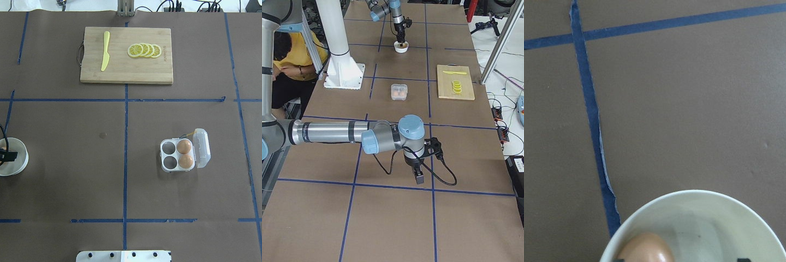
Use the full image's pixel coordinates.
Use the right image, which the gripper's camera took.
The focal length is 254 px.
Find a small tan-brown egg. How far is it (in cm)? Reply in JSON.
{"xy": [645, 248], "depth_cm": 16.5}
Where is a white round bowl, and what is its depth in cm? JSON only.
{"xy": [695, 203], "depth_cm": 18.3}
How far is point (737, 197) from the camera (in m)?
0.211
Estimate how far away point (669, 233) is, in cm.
19.5
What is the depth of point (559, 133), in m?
0.209
